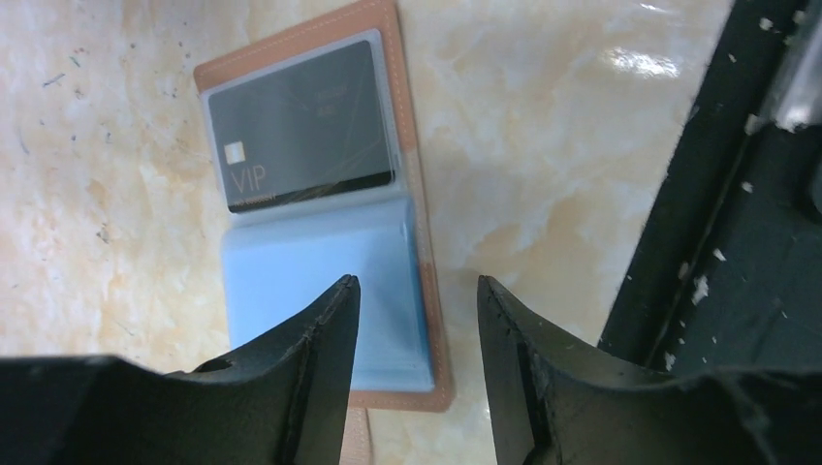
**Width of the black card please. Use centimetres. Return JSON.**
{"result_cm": 5.4}

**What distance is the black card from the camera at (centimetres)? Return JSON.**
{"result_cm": 16.9}

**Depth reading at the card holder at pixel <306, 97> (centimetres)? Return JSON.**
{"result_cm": 16.6}

